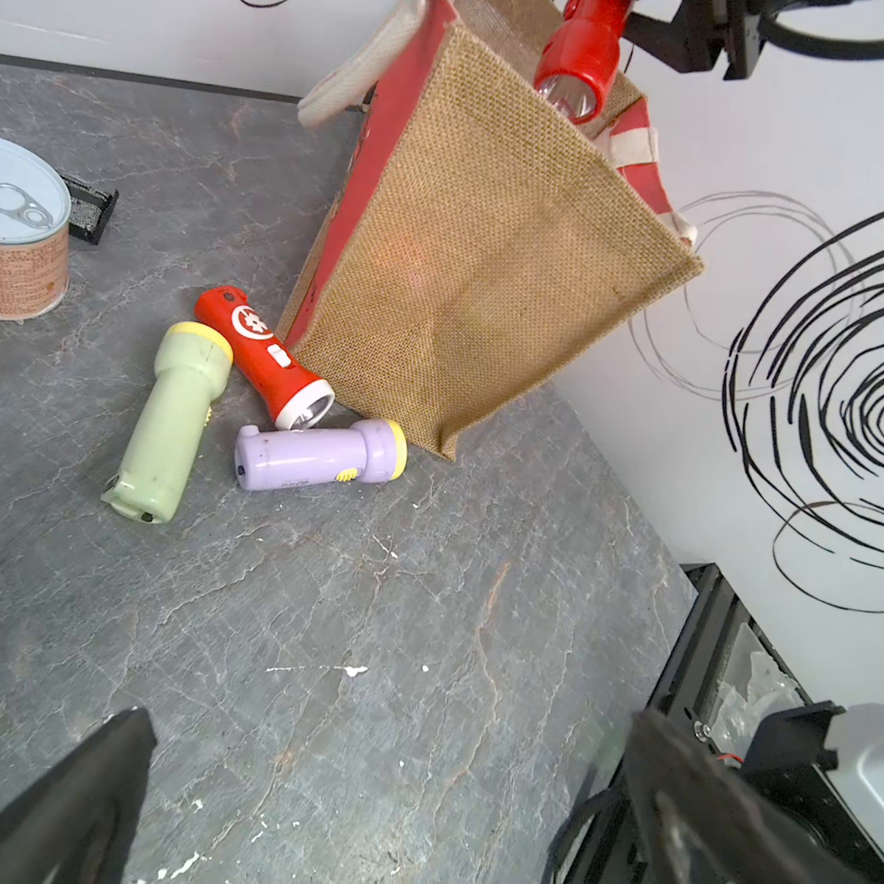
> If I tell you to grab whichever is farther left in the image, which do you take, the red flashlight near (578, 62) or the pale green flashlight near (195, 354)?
The pale green flashlight.
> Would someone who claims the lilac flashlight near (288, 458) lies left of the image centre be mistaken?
No.
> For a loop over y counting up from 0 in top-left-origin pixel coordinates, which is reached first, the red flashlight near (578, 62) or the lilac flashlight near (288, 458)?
The red flashlight.
